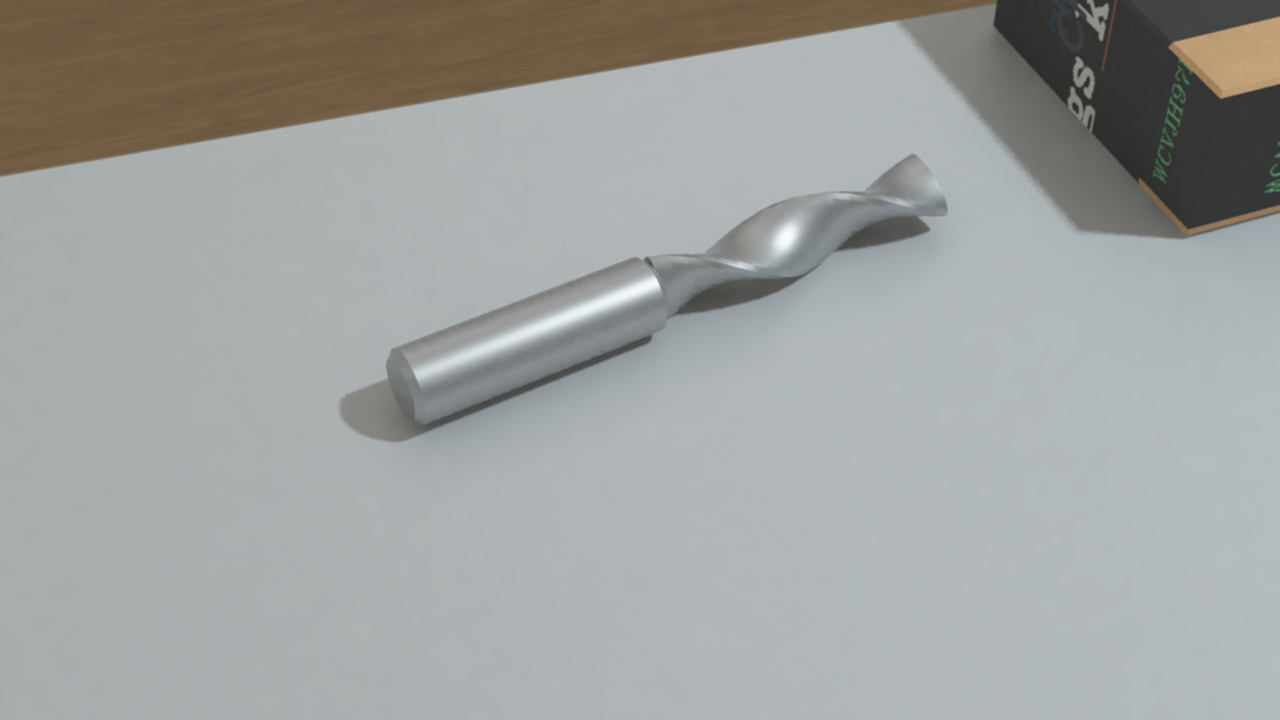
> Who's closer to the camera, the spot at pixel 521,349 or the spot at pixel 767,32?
spot at pixel 521,349
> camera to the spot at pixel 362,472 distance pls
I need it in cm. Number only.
29.8
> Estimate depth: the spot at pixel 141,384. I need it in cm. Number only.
31.2
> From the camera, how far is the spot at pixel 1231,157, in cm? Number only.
32.8
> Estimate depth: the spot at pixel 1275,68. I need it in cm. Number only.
32.2
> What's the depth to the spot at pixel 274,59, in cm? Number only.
188.4
